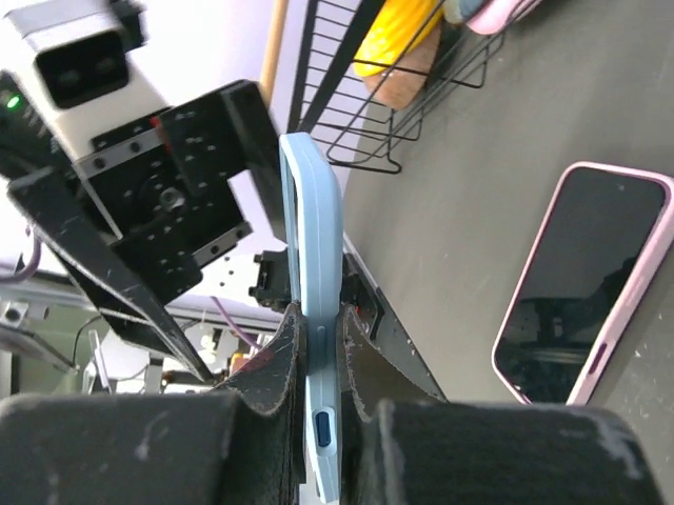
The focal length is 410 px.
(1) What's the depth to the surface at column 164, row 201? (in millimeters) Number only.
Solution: 243
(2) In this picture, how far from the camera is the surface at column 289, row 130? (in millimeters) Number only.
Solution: 527
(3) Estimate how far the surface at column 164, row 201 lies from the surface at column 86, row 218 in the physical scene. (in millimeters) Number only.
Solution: 53
